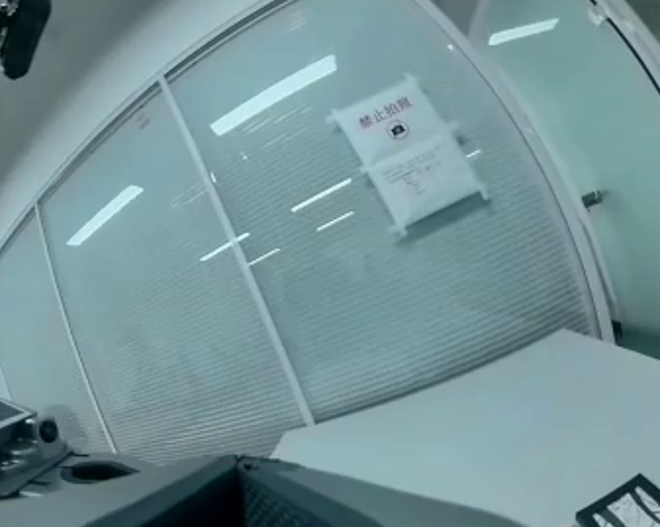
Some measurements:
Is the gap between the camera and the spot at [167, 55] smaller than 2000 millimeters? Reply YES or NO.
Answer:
YES
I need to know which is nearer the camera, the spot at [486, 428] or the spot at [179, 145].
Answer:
spot at [486, 428]
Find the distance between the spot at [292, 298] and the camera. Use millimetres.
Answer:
1034
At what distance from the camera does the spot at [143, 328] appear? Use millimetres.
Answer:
1074
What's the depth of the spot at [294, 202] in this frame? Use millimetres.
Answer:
1057
